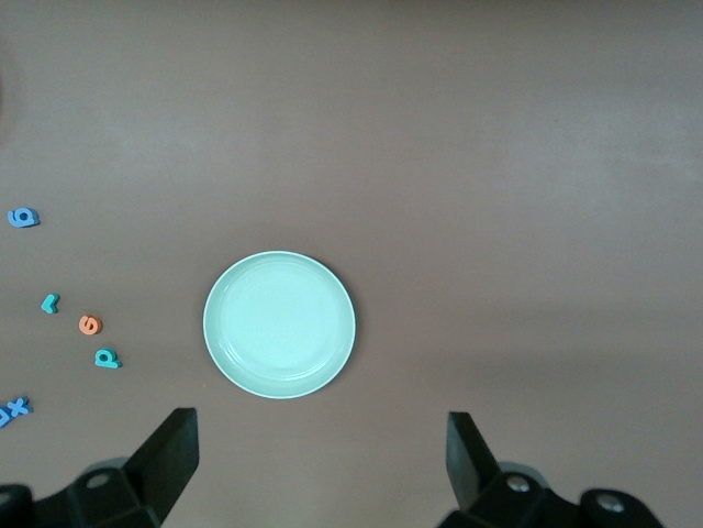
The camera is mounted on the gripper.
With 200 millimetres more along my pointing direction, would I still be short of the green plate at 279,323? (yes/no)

Yes

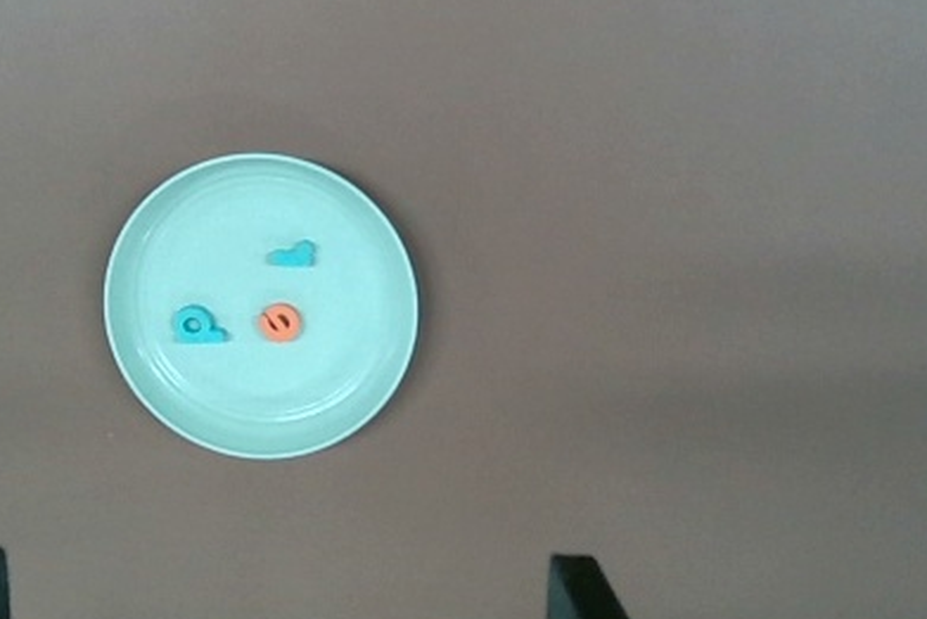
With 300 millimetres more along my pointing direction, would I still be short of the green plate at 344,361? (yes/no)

Yes

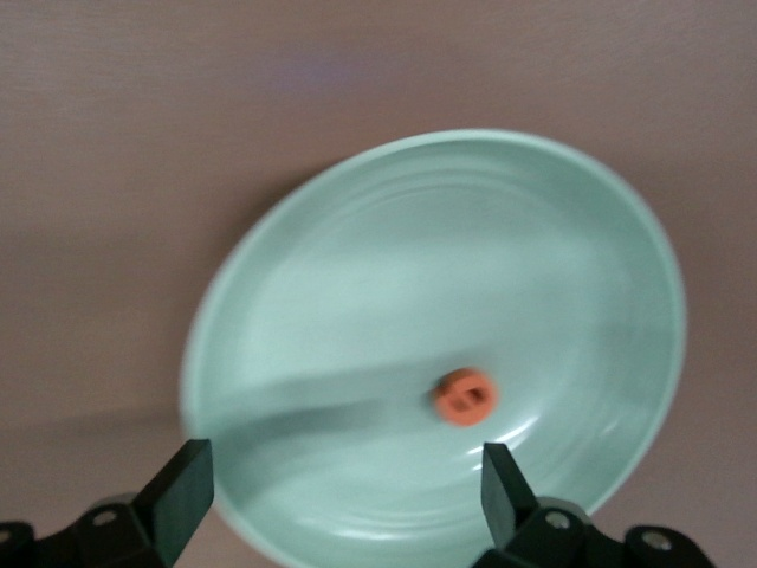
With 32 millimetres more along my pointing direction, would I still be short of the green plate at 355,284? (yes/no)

No

